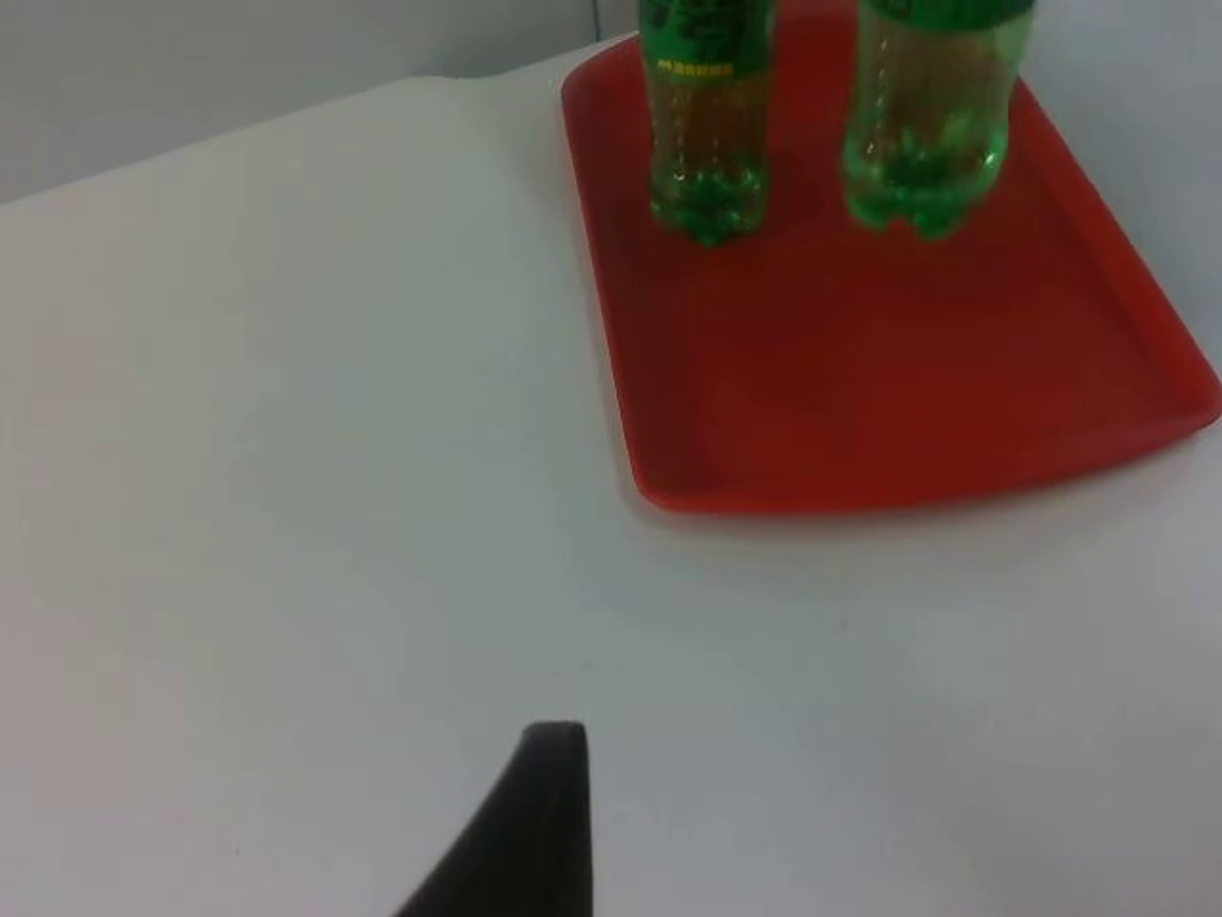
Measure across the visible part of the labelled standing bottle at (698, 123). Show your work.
True size ≈ 5.6 cm
Endpoints: (652, 123), (766, 123)
Size in pixels = 766 − 652 = 114 px
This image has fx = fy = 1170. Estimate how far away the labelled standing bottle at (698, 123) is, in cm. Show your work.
Depth = focal length × true size ÷ size in pixels = 1170 × 5.6 ÷ 114 = 57.5 cm
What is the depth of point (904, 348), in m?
0.551
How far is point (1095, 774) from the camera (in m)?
0.413
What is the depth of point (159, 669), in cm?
47.1
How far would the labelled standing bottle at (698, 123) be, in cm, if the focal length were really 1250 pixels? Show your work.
Depth = focal length × true size ÷ size in pixels = 1250 × 5.6 ÷ 114 = 61.4 cm
